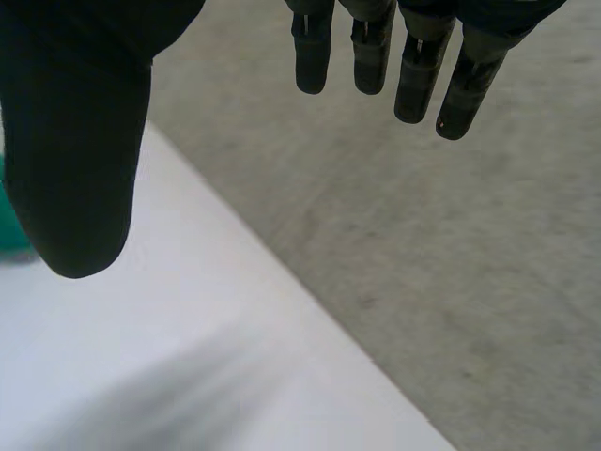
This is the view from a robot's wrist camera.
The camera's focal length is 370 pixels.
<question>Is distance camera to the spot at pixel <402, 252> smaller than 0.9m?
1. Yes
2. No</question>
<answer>1</answer>
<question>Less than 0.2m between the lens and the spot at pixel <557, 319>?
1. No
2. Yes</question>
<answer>1</answer>
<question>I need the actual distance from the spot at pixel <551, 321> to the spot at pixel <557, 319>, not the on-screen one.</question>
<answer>0.008m</answer>
